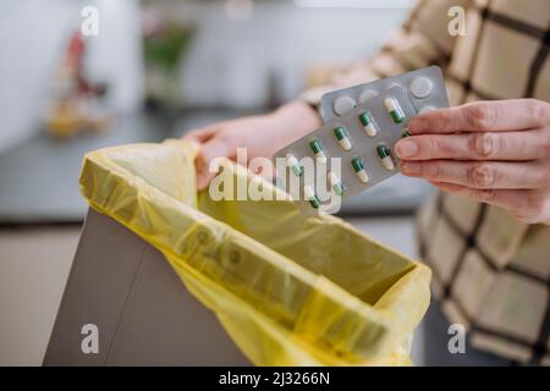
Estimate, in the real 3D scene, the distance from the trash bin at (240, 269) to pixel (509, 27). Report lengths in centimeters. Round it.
42 cm
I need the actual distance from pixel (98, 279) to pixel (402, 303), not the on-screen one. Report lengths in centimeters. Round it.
24 cm
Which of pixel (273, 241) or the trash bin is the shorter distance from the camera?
the trash bin
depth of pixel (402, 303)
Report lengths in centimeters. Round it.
66 cm
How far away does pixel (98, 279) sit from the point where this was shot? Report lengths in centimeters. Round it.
71 cm
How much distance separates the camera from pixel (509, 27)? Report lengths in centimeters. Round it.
90 cm
